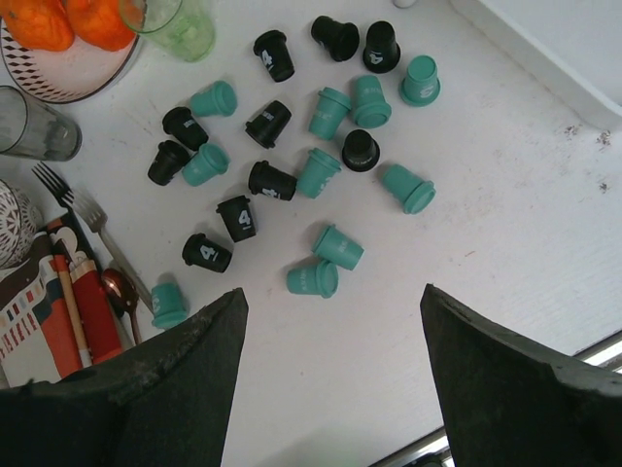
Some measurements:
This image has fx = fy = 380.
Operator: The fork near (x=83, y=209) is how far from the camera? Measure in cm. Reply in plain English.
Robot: It's 45.8 centimetres away.
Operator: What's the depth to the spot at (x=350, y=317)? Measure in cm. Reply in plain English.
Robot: That's 37.4 centimetres.
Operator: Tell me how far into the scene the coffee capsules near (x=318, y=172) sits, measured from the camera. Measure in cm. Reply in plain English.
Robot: 35.9 centimetres, roughly.
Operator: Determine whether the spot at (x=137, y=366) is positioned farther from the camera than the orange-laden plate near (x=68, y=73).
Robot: No
